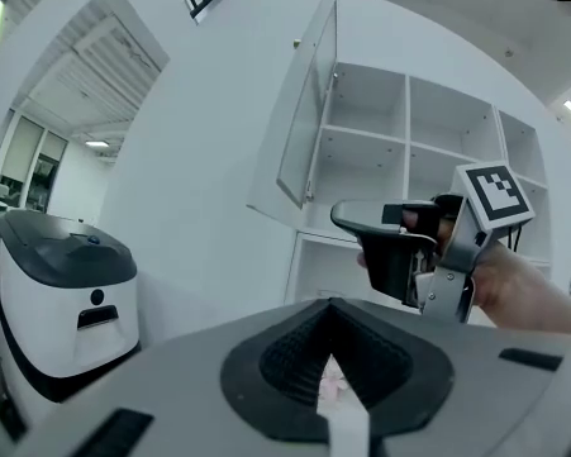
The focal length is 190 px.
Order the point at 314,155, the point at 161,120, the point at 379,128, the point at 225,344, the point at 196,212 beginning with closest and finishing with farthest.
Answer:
the point at 225,344 < the point at 314,155 < the point at 379,128 < the point at 196,212 < the point at 161,120

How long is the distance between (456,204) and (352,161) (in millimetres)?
605

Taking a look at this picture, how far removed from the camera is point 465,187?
0.362 ft

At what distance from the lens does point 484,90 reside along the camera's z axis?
0.575 meters

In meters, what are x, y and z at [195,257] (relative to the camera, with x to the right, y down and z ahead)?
(-0.397, 0.133, 0.840)

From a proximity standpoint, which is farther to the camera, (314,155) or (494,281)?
(314,155)

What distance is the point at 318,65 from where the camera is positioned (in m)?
0.326

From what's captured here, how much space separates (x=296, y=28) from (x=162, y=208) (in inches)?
53.96

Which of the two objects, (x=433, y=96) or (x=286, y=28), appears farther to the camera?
(x=286, y=28)

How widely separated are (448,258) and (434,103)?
82.9cm

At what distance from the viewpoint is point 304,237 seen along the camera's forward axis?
1.649ft

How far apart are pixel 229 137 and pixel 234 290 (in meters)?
0.690

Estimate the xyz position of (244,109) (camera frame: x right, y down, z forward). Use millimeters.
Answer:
(-225, -587, 857)

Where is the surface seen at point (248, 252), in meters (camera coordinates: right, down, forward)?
(-0.149, 0.098, 0.788)

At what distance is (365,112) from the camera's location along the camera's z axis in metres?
0.715

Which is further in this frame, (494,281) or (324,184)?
(324,184)

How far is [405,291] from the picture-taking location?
16.2 cm

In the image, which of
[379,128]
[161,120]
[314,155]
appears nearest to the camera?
[314,155]

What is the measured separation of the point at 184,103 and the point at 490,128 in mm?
1572

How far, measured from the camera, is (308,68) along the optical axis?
0.901 ft

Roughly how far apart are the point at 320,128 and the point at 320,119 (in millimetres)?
31

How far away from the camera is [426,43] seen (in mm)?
675

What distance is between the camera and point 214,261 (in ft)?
2.683
